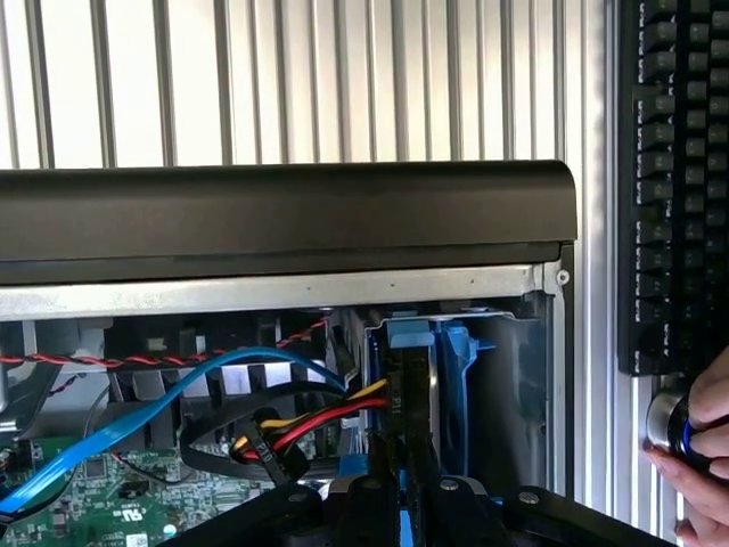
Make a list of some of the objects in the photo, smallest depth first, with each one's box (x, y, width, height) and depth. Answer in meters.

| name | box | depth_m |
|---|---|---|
| green circuit board | [0, 439, 272, 108] | 0.292 |
| black keyboard | [617, 0, 112, 375] | 0.316 |

